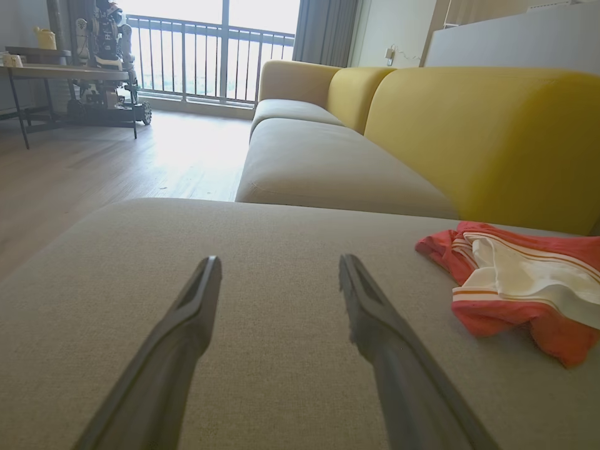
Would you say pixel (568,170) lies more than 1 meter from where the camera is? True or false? False.
